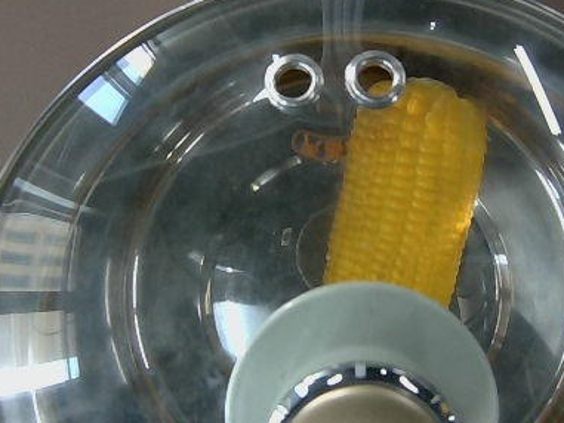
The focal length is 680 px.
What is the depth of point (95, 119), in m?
0.20
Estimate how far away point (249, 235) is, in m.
0.29
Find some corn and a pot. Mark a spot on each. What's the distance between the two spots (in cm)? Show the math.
Corn: pixel (418, 150), depth ≈ 23.6 cm
Pot: pixel (148, 268), depth ≈ 26.7 cm
Difference across the image ≈ 11.1 cm
Depth difference = 26.7 - 23.6 = 3.1 cm
Total distance = √(difference across the image² + depth difference²) = √(11.1² + 3.1²) = 11.5 cm
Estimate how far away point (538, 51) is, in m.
0.20
